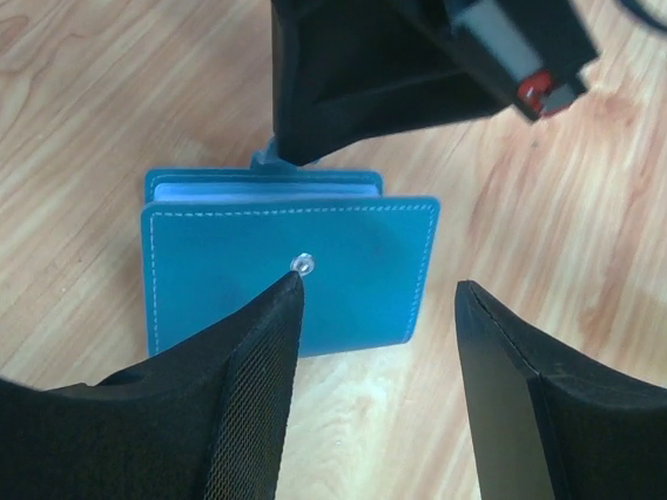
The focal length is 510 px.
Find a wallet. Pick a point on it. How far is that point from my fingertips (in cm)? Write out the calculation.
Where the fingertips would meet: at (380, 286), depth ≈ 14.9 cm
Wallet: at (243, 224), depth ≈ 16.3 cm
Ahead = object depth − fingertip depth = 16.3 − 14.9 = 1.4 cm
Right of the fingertips ≈ -4.4 cm
Down from the fingertips ≈ -1.8 cm
Straight-line distance = √(ahead² + right² + down²) = √(1.4² + (-4.4)² + (-1.8)²) = 5.0 cm
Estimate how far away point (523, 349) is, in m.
0.092
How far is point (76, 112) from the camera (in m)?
0.202
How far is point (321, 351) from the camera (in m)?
0.203
